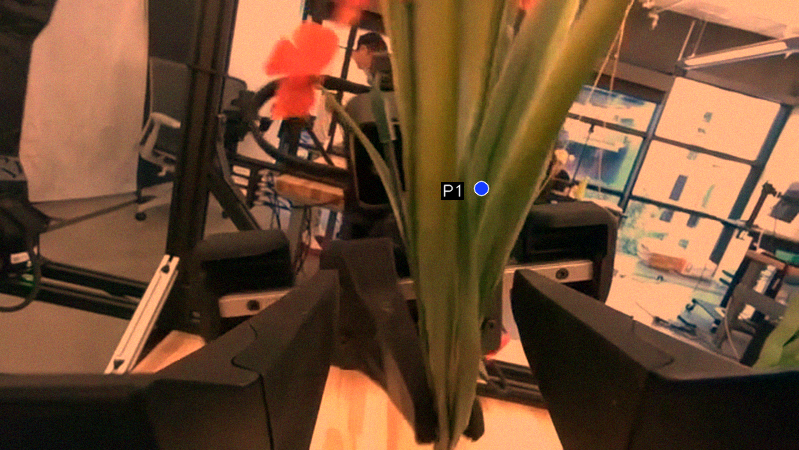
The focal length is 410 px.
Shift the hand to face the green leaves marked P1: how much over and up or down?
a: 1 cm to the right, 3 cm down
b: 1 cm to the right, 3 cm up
b
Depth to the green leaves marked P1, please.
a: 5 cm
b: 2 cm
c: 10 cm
c
